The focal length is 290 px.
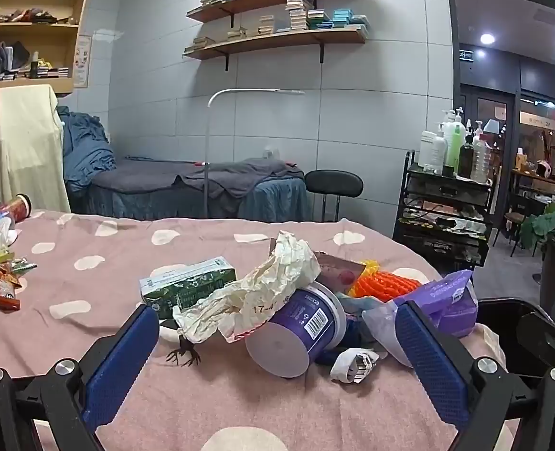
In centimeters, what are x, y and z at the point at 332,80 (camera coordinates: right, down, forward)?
(30.6, -80.7, 147.0)

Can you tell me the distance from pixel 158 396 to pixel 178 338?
0.08 m

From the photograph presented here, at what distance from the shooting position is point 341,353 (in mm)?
239

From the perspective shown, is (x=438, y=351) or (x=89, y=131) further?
(x=89, y=131)

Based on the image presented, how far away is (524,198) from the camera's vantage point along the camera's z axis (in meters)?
2.85

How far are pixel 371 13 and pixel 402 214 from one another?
3.829 ft

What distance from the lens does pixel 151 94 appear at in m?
2.19

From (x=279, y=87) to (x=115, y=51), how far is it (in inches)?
83.97

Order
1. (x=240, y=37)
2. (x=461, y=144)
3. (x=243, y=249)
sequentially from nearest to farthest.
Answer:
(x=243, y=249) < (x=461, y=144) < (x=240, y=37)

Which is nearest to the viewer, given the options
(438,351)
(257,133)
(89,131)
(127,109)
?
(438,351)

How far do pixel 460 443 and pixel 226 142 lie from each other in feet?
6.61

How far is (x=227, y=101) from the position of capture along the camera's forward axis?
6.033 ft

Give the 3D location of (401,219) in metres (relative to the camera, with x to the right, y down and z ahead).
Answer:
(0.406, -0.020, 0.903)

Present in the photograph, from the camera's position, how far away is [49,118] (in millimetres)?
1182

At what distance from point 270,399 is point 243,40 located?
1.75 meters

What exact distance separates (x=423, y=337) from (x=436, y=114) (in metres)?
1.51

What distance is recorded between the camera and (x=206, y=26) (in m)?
1.76

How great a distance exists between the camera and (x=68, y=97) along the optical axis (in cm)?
212.6

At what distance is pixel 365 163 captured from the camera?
150.7 centimetres

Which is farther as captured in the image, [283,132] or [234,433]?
[283,132]

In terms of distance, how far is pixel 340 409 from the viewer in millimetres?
193

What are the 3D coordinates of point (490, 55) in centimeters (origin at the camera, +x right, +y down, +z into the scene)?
(320.3, -254.4, 297.9)
